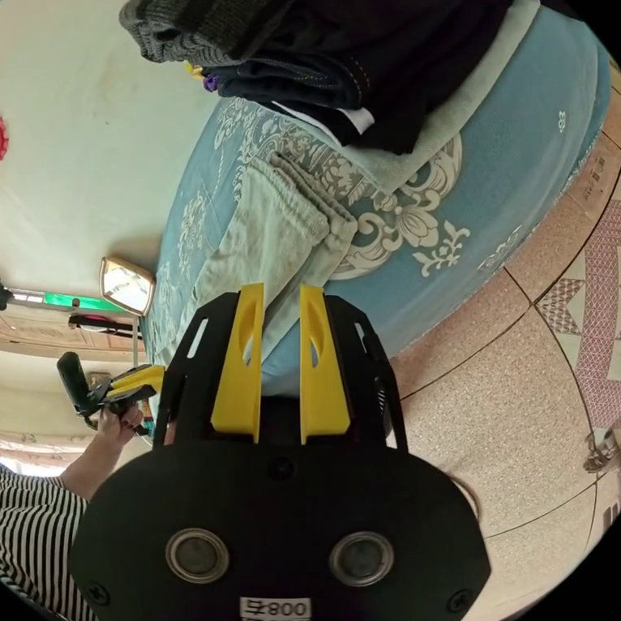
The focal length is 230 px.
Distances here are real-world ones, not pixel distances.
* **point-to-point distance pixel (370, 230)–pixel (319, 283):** 72 mm.
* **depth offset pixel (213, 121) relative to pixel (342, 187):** 402 mm.
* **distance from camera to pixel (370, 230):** 194 mm.
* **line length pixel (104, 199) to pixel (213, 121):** 663 mm.
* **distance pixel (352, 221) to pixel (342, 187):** 52 mm.
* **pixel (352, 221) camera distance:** 190 mm.
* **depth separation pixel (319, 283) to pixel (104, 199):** 483 mm.
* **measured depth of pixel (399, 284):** 216 mm.
